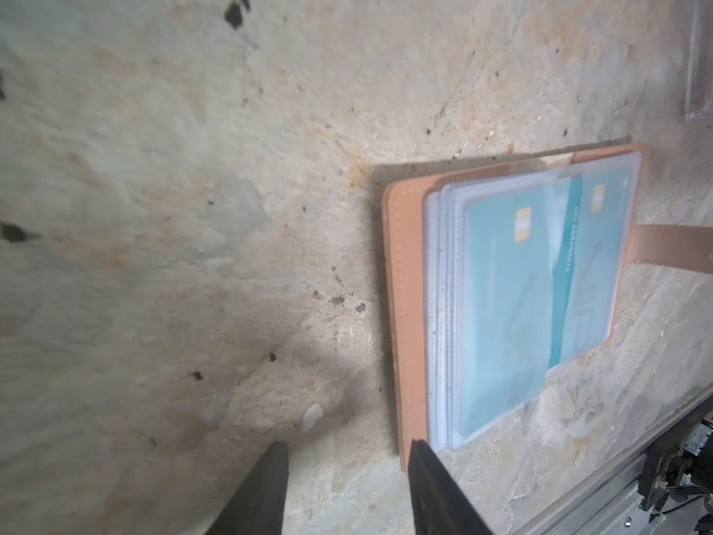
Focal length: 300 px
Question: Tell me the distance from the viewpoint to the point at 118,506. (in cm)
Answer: 7.2 cm

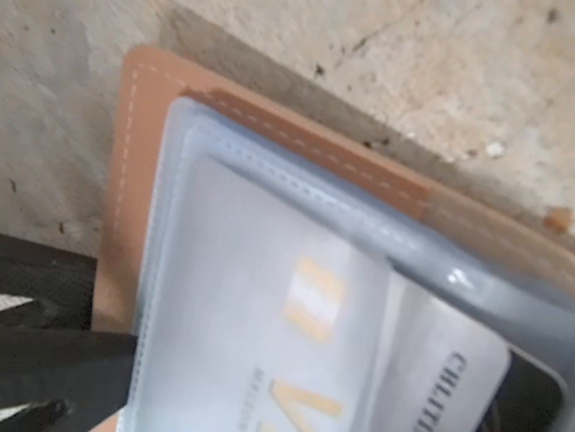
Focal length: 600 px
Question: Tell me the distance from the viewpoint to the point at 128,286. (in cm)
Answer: 12.0 cm

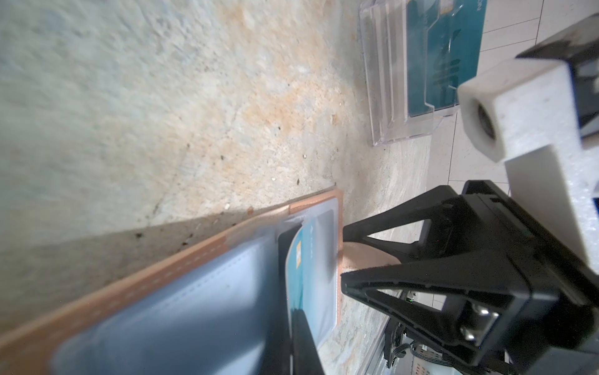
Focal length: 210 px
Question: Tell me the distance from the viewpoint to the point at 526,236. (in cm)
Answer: 10.7 cm

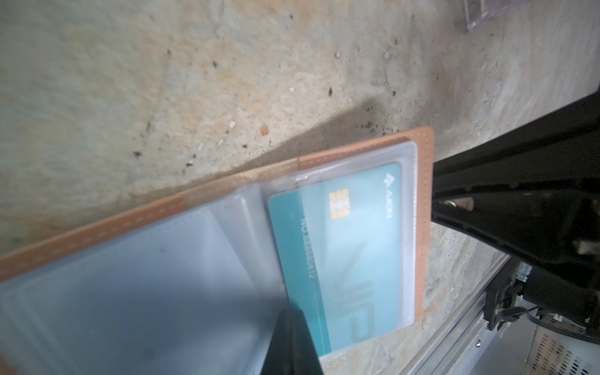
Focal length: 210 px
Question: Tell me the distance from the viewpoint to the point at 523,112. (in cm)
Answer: 23.2 cm

